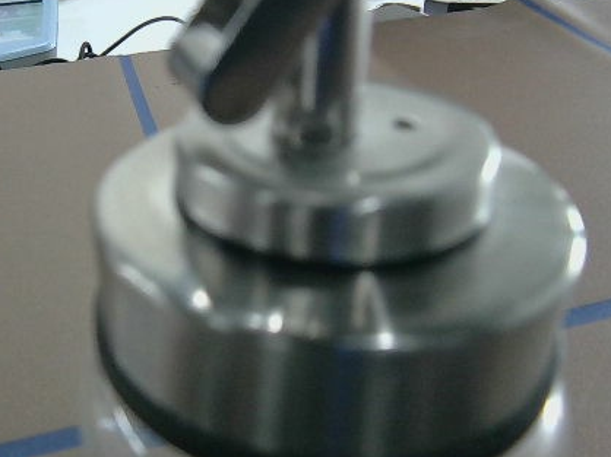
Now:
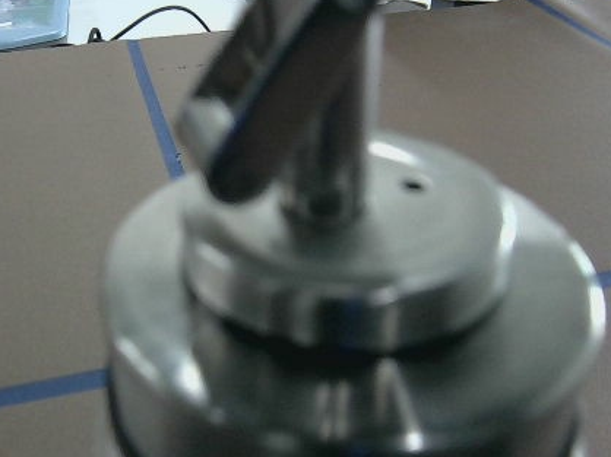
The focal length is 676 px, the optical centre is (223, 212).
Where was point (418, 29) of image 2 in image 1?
[414, 37]
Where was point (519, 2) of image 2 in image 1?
[515, 6]
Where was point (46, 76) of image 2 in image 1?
[37, 96]
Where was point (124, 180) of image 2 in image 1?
hidden
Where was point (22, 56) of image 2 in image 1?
[12, 75]
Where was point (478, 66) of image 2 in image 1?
[478, 75]
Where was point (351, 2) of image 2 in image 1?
moved
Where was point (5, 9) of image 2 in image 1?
out of view
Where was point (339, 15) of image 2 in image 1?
moved
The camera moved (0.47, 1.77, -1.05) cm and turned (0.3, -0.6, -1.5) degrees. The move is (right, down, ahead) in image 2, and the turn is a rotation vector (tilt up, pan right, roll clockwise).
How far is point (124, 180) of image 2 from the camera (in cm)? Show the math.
Same point in image 1: hidden, so can't triangulate
Estimated depth ~ 40.8 cm
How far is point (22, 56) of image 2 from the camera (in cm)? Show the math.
Same point in image 1: (12, 75)
Lens distortion: small
Without the rotation = (12, 75) rotated by (-0.3, 0.6, 1.5) degrees = (24, 74)
Disparity in y = 74 - 56 = 18 px
Pixels from centre = 74 - 212 = -138 px
Depth = (focal length * move down - pixels from centre * move ahead) / disparity = (676 * 1.77 - (-138) * (-1.05)) / 18 = (1196.52 - 144.9) / 18 = 1051.62 / 18 = 58.4 cm
